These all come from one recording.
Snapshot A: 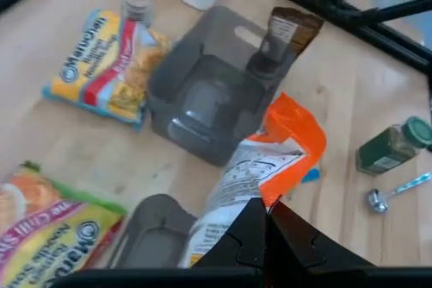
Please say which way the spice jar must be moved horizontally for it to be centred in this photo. left
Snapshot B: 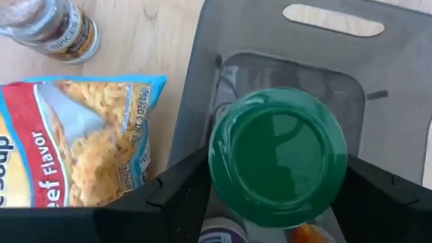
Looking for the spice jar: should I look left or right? left
